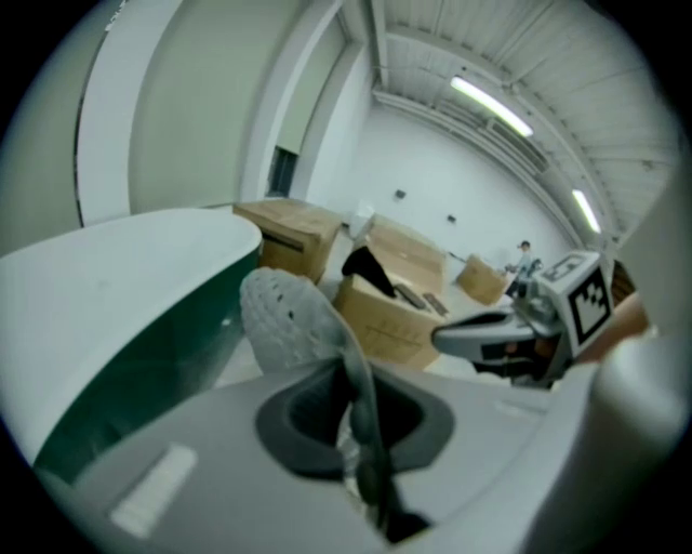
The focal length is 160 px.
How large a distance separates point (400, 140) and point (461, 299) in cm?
288.2

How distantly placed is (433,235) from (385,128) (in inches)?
85.12

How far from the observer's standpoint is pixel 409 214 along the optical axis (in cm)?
282.4

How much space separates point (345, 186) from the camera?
9.171 feet

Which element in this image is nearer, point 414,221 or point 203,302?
point 203,302

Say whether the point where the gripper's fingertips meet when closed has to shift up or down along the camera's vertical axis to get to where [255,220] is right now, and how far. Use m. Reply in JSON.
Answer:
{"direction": "up", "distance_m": 0.314}

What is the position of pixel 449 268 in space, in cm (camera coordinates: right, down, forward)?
(178.7, -17.2, 261.3)

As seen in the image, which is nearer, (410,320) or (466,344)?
(466,344)

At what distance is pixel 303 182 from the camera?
1646 mm

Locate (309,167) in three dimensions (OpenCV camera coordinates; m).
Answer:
(-0.421, -1.227, 1.564)

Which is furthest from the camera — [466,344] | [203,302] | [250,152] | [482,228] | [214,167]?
[482,228]

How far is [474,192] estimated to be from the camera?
2.374m

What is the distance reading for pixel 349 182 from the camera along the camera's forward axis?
2749mm

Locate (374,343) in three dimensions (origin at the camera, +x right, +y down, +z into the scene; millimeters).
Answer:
(121, 297, 710)

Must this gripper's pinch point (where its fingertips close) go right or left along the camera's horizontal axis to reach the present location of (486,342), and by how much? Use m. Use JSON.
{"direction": "right", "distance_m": 0.120}

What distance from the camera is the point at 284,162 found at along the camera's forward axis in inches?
60.97

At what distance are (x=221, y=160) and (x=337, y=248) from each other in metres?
1.604

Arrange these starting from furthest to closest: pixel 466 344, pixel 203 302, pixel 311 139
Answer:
pixel 311 139 → pixel 203 302 → pixel 466 344

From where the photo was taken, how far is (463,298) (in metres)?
2.330

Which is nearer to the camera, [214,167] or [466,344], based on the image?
[466,344]

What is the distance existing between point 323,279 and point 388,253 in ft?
2.250

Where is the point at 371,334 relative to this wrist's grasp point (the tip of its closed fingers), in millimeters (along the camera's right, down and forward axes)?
(94, 193, 576)

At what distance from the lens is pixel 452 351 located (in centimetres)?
14.6

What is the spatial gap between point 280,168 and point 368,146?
5.844ft

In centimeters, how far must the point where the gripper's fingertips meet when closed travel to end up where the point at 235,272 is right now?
42.2

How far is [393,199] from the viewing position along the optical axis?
9.068 feet

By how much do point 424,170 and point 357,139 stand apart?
4.265 feet
